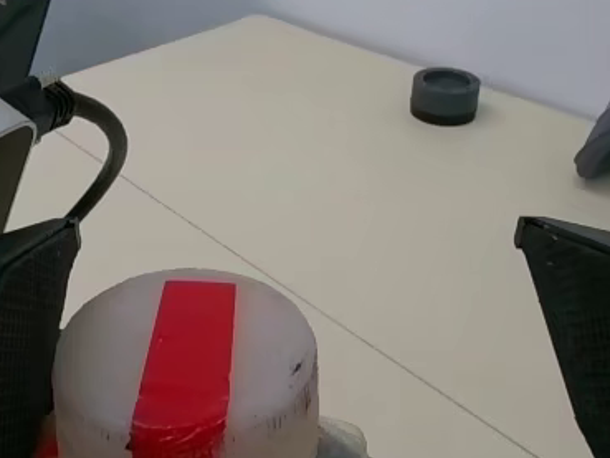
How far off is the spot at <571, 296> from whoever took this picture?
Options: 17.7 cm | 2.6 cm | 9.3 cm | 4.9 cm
9.3 cm
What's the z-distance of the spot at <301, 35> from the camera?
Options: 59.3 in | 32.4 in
32.4 in
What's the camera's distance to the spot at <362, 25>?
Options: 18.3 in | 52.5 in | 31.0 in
31.0 in
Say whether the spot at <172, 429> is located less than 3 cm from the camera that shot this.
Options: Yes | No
No
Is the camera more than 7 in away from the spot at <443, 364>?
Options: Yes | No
Yes
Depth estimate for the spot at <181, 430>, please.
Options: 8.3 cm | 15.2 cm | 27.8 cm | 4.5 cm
8.3 cm
